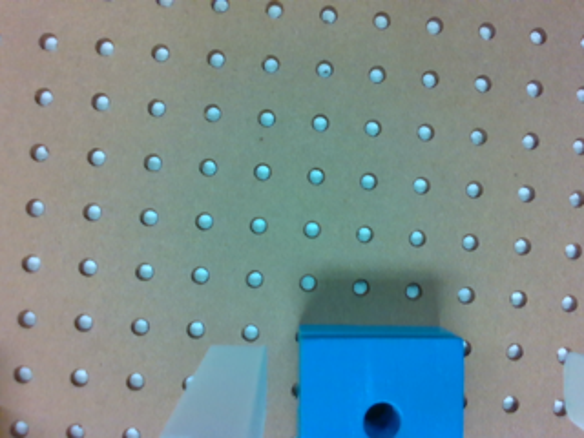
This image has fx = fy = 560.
The depth of pixel (x=125, y=356) is 26.0 centimetres.
The distance between the lens and pixel (x=48, y=327) is 25.8 centimetres.
From the look of it, pixel (x=208, y=154) is 26.2 centimetres from the camera.
Measured in 3D, the distance from pixel (x=163, y=187) to pixel (x=48, y=327) is 8.3 centimetres.
Pixel (x=168, y=351) appears at a camera distance of 26.1 centimetres.
From pixel (x=168, y=351) to pixel (x=125, y=356) it is 2.0 centimetres.
From the look of it, pixel (x=53, y=75) is 25.8 centimetres from the camera.
Pixel (x=316, y=380) appears at a camera distance of 23.4 centimetres.
